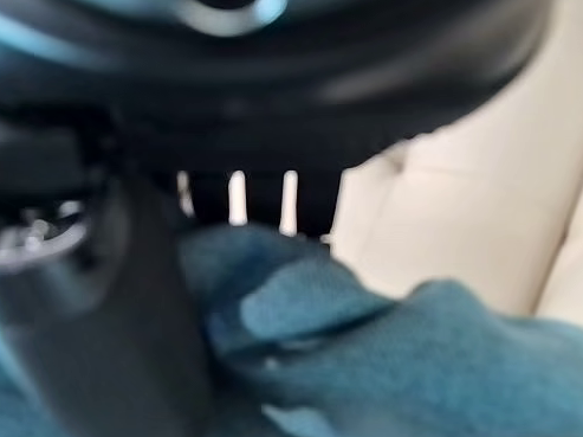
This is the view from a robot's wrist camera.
The z-distance from the camera to the point at (224, 404) is 3 inches.
The point at (565, 435) appears at a camera distance of 3 inches.
The camera sees the point at (442, 344) at a depth of 3 inches.
Taking depth into account, the point at (213, 371) and the point at (108, 141) are 2 inches apart.
The z-distance from the camera to the point at (497, 419) is 3 inches.
The point at (213, 371) has a depth from the camera of 3 inches.
Measured from the camera, the point at (56, 415) is 3 inches away.
